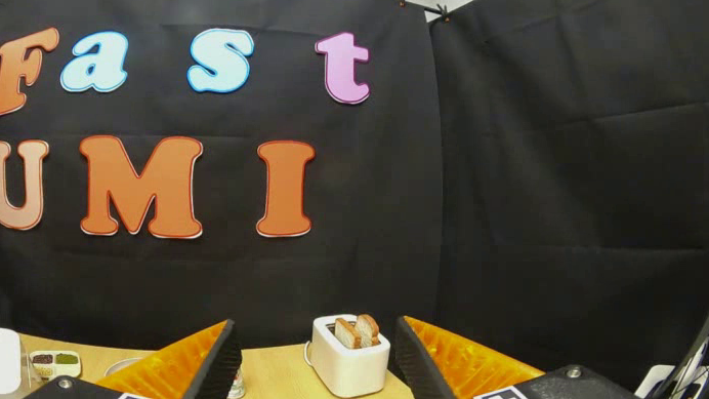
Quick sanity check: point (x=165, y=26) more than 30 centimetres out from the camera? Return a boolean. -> True
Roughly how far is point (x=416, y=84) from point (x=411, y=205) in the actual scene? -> About 46.9 centimetres
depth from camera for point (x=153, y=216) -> About 77.4 centimetres
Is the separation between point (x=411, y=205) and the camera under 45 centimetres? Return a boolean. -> False
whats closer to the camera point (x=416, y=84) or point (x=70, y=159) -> Point (x=70, y=159)
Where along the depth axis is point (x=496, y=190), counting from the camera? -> About 89.2 centimetres
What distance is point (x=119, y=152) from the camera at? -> About 71.6 centimetres
